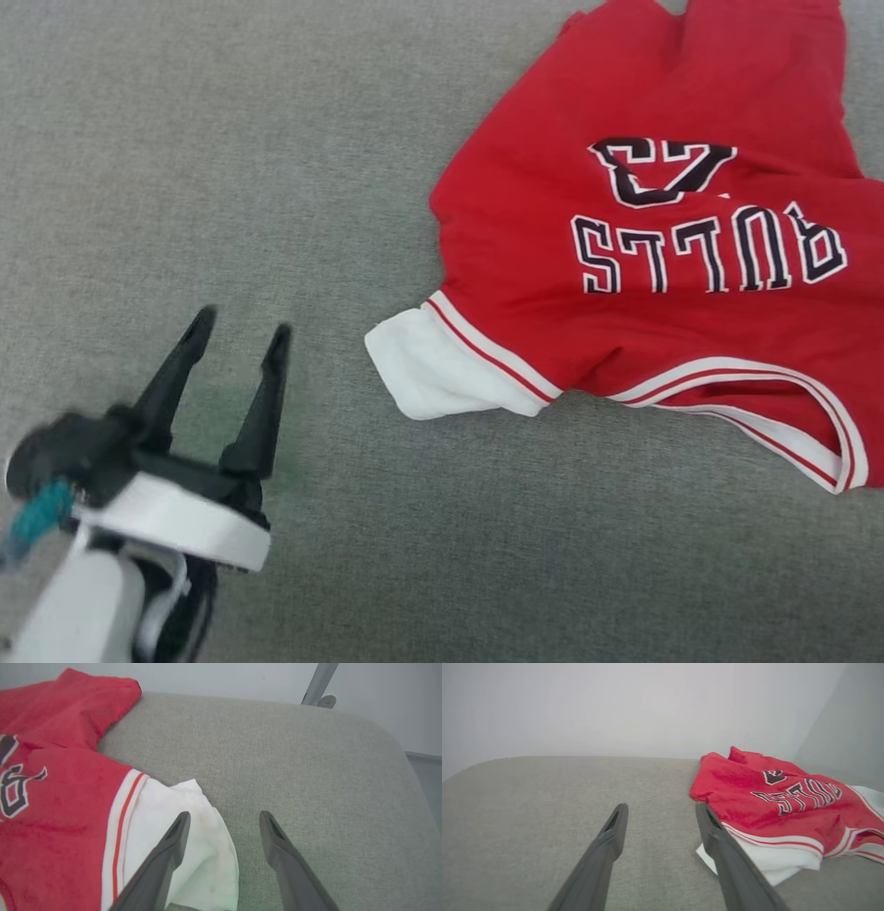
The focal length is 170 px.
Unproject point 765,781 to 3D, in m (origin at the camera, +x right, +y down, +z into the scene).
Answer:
(0.180, -0.003, 0.293)

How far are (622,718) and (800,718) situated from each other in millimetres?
619

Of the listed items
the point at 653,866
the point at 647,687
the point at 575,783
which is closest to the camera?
the point at 653,866

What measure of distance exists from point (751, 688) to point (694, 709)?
0.584 ft

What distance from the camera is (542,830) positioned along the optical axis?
199 mm

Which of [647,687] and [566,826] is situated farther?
[647,687]

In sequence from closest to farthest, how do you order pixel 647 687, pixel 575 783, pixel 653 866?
1. pixel 653 866
2. pixel 575 783
3. pixel 647 687

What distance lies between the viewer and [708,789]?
0.27 metres

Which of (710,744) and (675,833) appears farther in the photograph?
(710,744)

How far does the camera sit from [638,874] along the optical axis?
0.17 metres

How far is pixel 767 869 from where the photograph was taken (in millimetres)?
162

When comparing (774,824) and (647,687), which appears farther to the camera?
(647,687)

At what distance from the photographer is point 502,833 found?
0.634 feet

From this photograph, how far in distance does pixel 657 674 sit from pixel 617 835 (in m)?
0.46

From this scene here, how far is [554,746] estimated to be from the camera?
0.50 m

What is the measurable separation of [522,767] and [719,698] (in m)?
0.52

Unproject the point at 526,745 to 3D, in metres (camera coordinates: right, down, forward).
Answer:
(-0.395, -0.110, 0.487)

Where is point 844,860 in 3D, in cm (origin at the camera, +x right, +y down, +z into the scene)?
(24.1, 10.2, 20.8)

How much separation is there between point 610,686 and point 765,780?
416 mm

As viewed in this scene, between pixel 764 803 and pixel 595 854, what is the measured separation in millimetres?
238

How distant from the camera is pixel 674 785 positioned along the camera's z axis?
0.30m

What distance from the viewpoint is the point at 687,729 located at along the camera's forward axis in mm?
535

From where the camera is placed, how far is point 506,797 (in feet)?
0.81
